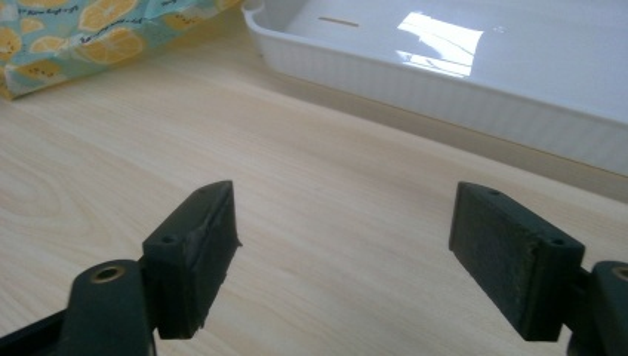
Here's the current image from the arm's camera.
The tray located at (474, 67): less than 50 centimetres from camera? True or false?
true
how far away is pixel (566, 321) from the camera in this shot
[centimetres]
6.7
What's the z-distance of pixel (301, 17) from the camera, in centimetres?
26.3
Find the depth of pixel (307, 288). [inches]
6.3
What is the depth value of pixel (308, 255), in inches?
6.6
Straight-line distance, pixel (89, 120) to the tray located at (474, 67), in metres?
0.278
